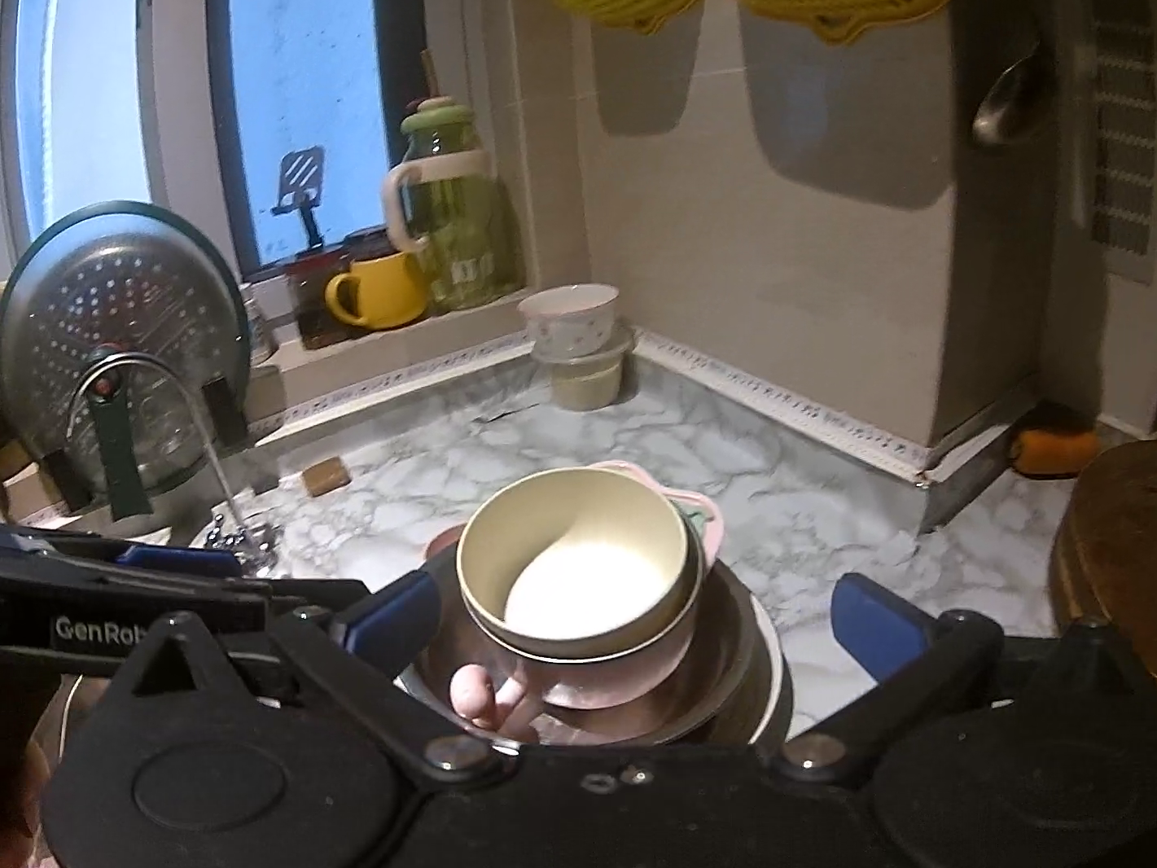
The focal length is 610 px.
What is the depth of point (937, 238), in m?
0.359
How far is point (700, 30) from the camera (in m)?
0.452
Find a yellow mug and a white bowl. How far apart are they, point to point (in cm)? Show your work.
Yellow mug: at (391, 287), depth ~ 62.4 cm
White bowl: at (567, 320), depth ~ 62.6 cm
Difference in the image plane ~ 20.7 cm
Depth difference = 62.6 - 62.4 = 0.2 cm
Total distance = sqrt(difference in the image plane**2 + depth difference**2) = sqrt(20.7**2 + 0.2**2) = 20.7 cm
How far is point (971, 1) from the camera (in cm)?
27.9
